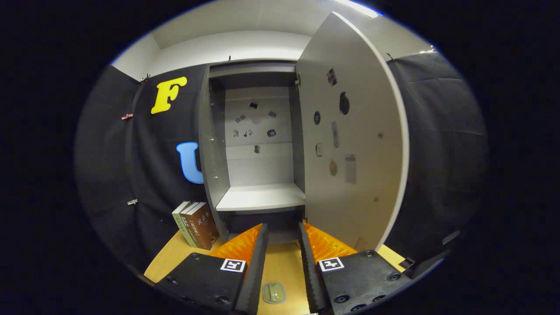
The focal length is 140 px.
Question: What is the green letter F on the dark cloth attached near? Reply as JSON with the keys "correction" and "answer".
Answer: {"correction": "The letter F is yellow, not green.", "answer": "It is near a blue letter-like shape, which is below it."}

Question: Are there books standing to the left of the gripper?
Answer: Yes, a few books are standing on the table to the left of the gripper.

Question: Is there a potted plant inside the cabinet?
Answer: No, there isn't.

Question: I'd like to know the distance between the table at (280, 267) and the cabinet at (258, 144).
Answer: Estimated: 0.655 m.

